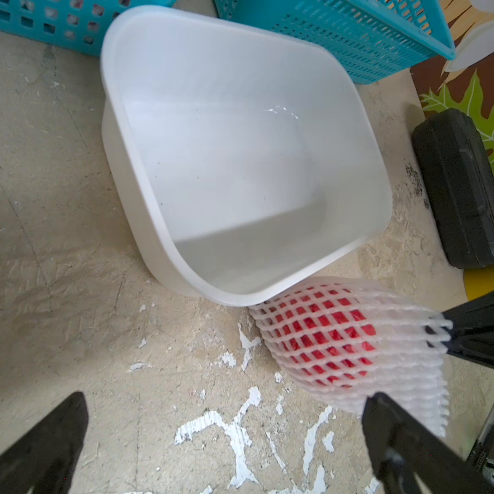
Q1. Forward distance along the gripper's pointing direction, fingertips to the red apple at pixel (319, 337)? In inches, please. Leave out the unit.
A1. 2.9

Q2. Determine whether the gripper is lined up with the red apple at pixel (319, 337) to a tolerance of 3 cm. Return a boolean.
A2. false

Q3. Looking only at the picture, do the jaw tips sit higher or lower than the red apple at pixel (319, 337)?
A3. lower

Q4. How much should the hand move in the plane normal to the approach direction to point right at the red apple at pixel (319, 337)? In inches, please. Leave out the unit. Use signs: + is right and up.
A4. (2.3, -1.5)

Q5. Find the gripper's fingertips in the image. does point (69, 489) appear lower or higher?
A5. lower

